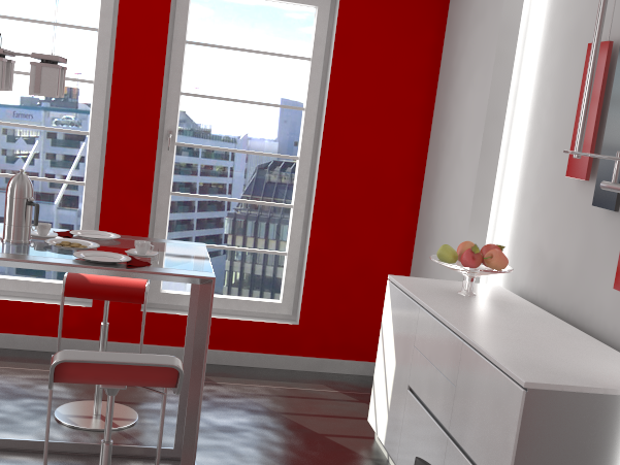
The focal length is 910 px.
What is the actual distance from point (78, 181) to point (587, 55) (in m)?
3.10

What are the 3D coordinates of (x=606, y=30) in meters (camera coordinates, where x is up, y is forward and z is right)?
(0.90, 4.10, 1.32)

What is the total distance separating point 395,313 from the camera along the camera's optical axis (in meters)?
4.46

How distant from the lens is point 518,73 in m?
5.02

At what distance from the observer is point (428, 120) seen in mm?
5804

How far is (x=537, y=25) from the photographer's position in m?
4.85

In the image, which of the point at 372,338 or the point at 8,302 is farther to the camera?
the point at 372,338

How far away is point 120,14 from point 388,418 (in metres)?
2.83

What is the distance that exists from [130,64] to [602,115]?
2.79 meters

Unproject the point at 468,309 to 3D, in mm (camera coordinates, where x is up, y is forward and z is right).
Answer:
(-340, 4004, 697)

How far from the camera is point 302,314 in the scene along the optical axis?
19.2 ft

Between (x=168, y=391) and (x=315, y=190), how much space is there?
1.56m

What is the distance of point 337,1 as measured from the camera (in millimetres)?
5656

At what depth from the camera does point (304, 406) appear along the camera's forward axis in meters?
5.17

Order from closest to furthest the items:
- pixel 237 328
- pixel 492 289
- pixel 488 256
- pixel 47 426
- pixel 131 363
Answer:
1. pixel 131 363
2. pixel 47 426
3. pixel 488 256
4. pixel 492 289
5. pixel 237 328

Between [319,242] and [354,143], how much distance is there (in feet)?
2.17

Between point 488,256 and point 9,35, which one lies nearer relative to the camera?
point 488,256

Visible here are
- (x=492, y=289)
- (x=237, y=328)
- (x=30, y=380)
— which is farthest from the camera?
(x=237, y=328)

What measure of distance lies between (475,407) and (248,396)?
2170mm

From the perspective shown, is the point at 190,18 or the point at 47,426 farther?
the point at 190,18

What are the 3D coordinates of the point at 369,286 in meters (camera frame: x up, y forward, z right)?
(-0.35, 5.90, 0.39)

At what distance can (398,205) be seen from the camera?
19.2 ft

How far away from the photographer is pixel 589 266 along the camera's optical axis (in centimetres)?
400
